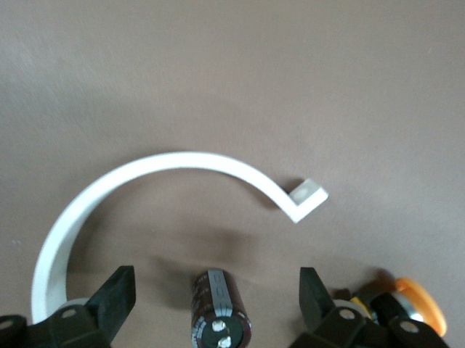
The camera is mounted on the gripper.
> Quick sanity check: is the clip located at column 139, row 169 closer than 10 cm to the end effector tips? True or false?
True
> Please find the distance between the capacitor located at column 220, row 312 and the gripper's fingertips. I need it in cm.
3.4 cm
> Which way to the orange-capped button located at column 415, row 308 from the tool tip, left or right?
Right
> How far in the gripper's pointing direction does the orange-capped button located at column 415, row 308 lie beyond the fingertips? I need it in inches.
0.3 in
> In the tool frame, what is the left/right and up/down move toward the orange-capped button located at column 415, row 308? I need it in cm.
Right: 12.4 cm, down: 2.1 cm
